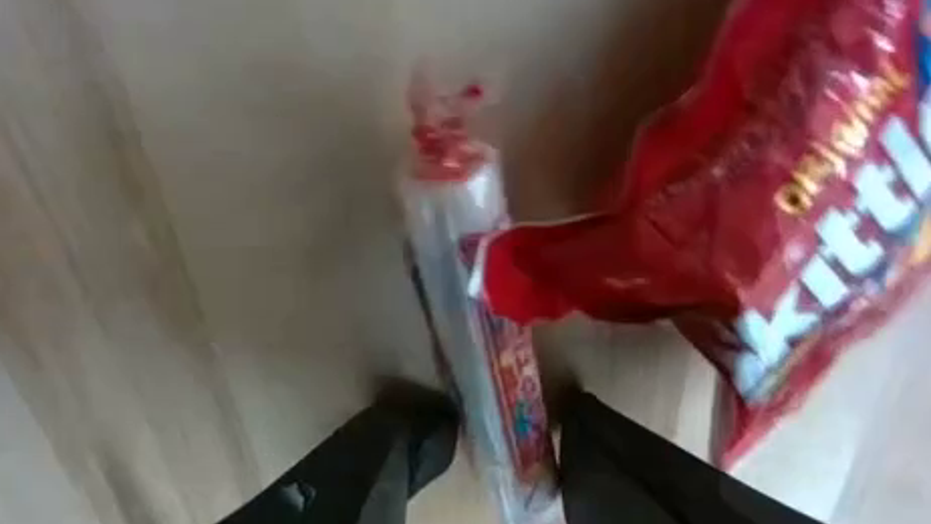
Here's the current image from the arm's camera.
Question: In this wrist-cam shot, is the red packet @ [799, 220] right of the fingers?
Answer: Yes

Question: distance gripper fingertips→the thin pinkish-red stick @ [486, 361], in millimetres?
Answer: 27 millimetres

